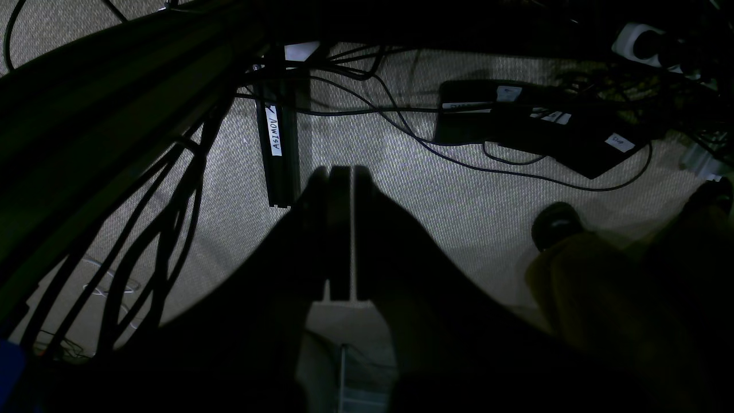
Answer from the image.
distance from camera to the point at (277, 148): 672 mm.
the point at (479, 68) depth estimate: 562 mm.
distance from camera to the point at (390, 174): 706 mm.
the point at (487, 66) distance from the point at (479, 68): 14 mm.
